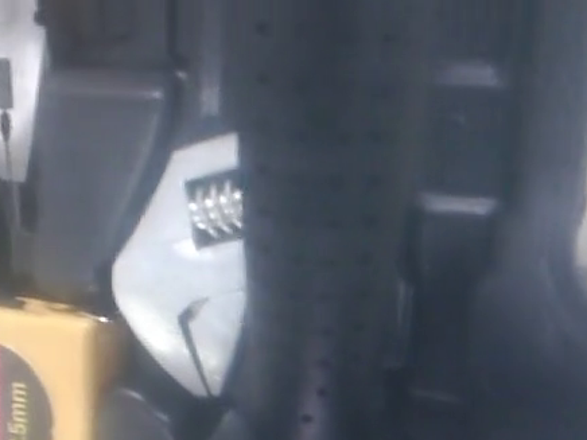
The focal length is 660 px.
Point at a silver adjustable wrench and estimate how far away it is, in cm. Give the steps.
Location: (175, 289)
Endpoints: (179, 150), (179, 384)
Size in the image = 384 - 150 = 234 px
Actual size ≈ 5.4 cm
Distance from the camera = focal length * actual size / size in the image = 660 * 5.4 / 234 = 15.2 cm
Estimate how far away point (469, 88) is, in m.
0.124
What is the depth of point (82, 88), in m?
0.147
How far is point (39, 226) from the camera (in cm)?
15.9
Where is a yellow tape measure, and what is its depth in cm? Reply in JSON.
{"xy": [0, 412], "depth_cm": 16.6}
